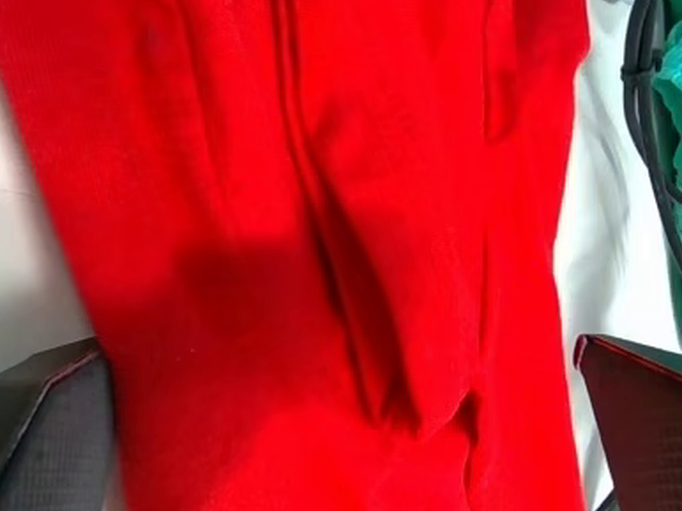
Would you say point (x=428, y=315) is behind point (x=186, y=121), depth-wise, from the camera's view? Yes or no?
yes
Next: point (x=331, y=140) or point (x=244, y=395), which is closer to the camera?
point (x=244, y=395)
Can you tell how far point (x=78, y=91) is from the camera?
0.092 meters
